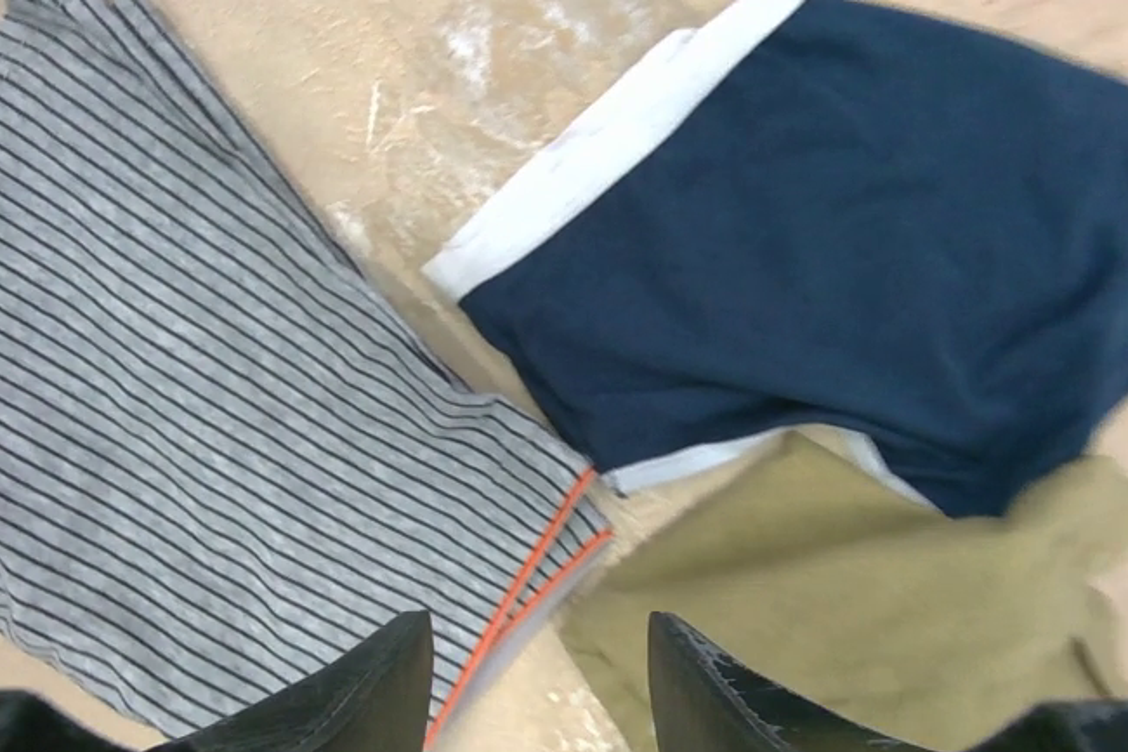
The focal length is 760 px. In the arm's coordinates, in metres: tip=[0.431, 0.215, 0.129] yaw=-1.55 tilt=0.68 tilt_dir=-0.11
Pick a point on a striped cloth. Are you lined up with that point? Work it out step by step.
Striped cloth: at (146, 443)
Going straight down, the gripper lands at: (504, 513)
Error right in the picture ~ -0.117 m
Error up in the picture ~ 0.025 m
Picture right, in the arm's axes = (cos(yaw), sin(yaw)) = (cos(-1.55), sin(-1.55)) = (0.021, -1.000)
Picture up, in the arm's axes = (-sin(yaw), cos(yaw)) = (1.000, 0.021)
Move = error right * picture right + error up * picture up = -0.117 * (0.021, -1.000) + 0.025 * (1.000, 0.021) = (0.023, 0.118) m
New position = tip + move = (0.431, 0.215) + (0.023, 0.118) = (0.454, 0.333) m
Distance to move = sqrt(0.023**2 + 0.118**2) = 0.120 m
Lined up (within 0.02 m)? 0.120 >= 0.02, so no
